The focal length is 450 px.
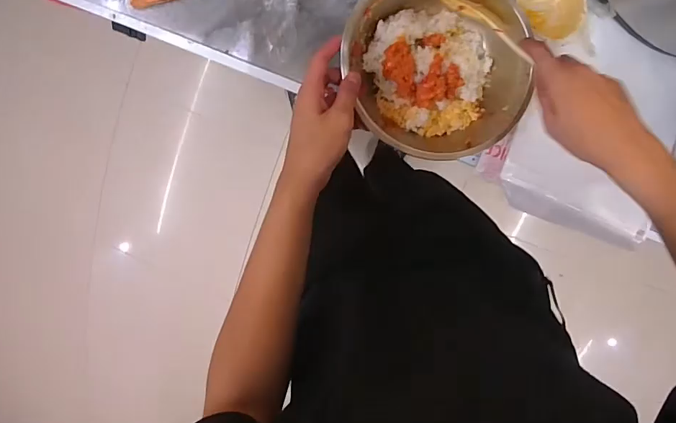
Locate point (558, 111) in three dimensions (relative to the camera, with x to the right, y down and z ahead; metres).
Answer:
(0.186, -0.083, 0.336)

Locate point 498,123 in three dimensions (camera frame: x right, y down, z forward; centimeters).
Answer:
(18.2, -9.9, 47.6)

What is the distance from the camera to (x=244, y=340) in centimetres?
37.6

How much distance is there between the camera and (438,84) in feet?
1.523

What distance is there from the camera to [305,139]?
40.8cm

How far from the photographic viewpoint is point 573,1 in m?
0.442

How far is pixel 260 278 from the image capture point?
390 millimetres

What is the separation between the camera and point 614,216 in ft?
1.691

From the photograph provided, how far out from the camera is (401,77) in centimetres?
47.0

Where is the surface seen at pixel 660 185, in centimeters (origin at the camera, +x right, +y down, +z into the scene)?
(26.4, -1.5, 29.5)

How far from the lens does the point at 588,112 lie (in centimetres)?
32.0

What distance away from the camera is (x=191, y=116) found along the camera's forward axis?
3.954m
